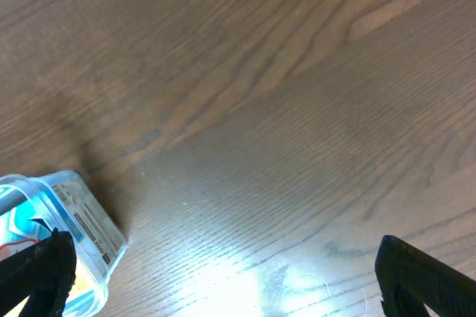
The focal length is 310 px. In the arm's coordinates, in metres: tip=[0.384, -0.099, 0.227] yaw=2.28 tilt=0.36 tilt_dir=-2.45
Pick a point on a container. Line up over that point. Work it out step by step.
Container: pixel (11, 214)
Spot straight below the gripper: (225, 164)
Offset right in the image: about -0.214 m
Offset up in the image: about -0.047 m
Image right, in the arm's axes = (cos(yaw), sin(yaw)) = (cos(2.28), sin(2.28)) = (-0.651, 0.759)
Image up, in the arm's axes = (-sin(yaw), cos(yaw)) = (-0.759, -0.651)
Move = offset right * image right + offset up * image up = -0.214 * (-0.651, 0.759) + (-0.047) * (-0.759, -0.651) = (0.175, -0.132) m
Target = tip + move = (0.384, -0.099) + (0.175, -0.132) = (0.559, -0.231) m
Length of the move = sqrt(0.175^2 + (-0.132)^2) = 0.219 m
Lined up before the move (within 0.02 m)? 0.219 >= 0.02, so no
